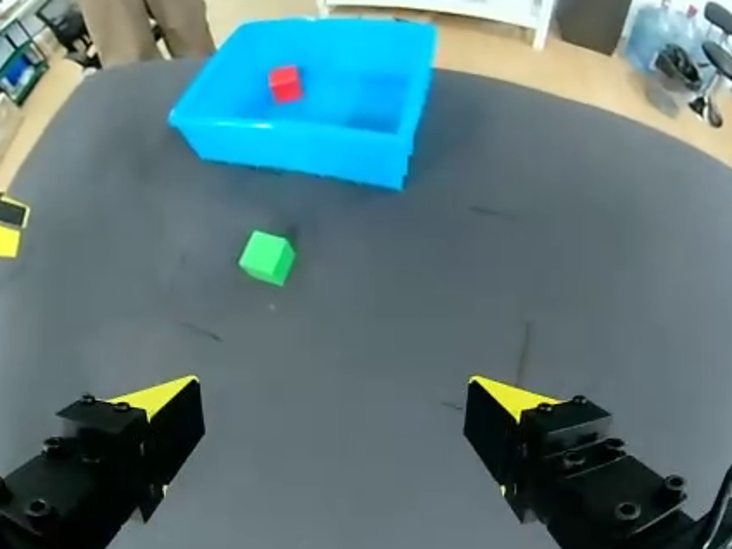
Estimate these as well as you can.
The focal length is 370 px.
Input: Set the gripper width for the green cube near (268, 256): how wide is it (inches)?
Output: 1.6 inches
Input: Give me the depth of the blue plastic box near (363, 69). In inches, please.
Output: 14.7 inches
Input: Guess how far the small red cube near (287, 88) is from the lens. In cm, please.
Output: 35.8 centimeters
